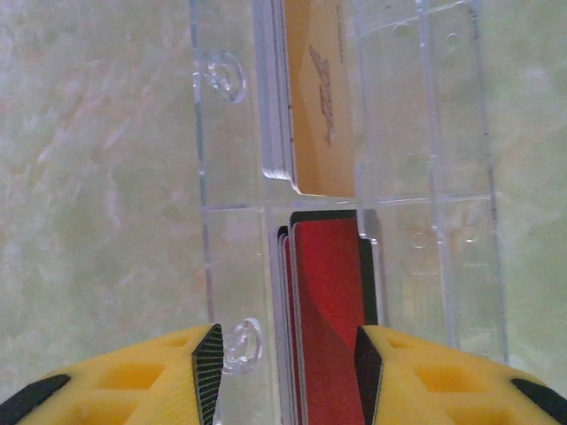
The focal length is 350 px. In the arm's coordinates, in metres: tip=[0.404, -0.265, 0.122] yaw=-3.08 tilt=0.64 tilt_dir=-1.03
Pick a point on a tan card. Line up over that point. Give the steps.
Tan card: pixel (317, 181)
Going straight down, the gripper lands at: (349, 275)
Error right in the image ≈ 0.006 m, ignoring height (the point only appears left of the landing spot because of the viewpoint)
Error up in the image ≈ 0.040 m
Image right, in the arm's axes = (cos(yaw), sin(yaw)) = (cos(-3.08), sin(-3.08)) = (-0.998, -0.062)
Image up, in the arm's axes = (-sin(yaw), cos(yaw)) = (0.062, -0.998)
Move = error right × image right + error up × image up = 0.006 × (-0.998, -0.062) + 0.040 × (0.062, -0.998) = (-0.004, -0.040) m
New position = tip + move = (0.404, -0.265) + (-0.004, -0.040) = (0.400, -0.305) m
Distance to move = √((-0.004)² + (-0.040)²) = 0.040 m
Already lined up (within 0.02 m)? 0.040 ≥ 0.02, so no
